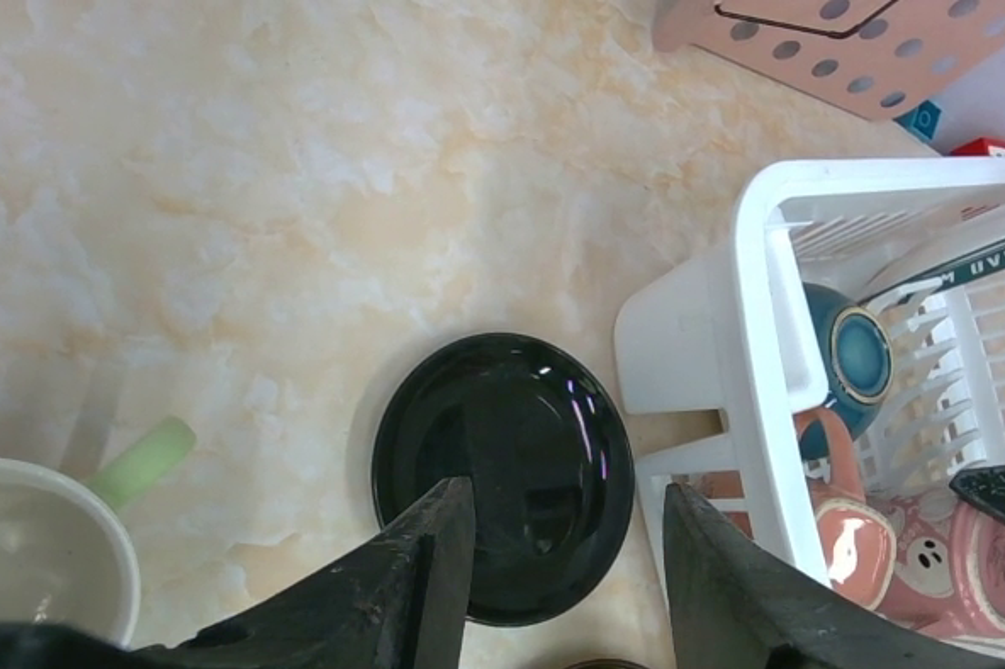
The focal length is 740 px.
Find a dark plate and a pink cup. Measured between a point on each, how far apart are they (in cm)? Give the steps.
Dark plate: at (499, 416), depth ≈ 38.9 cm
Pink cup: at (963, 590), depth ≈ 38.2 cm
Offset in the image plane ≈ 26.0 cm
Depth offset = 38.9 - 38.2 = 0.7 cm
Total distance = √(offset in the image plane² + depth offset²) = √(26.0² + 0.7²) = 26.0 cm
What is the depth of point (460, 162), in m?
0.411
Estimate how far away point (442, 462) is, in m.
0.370
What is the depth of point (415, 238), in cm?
39.0
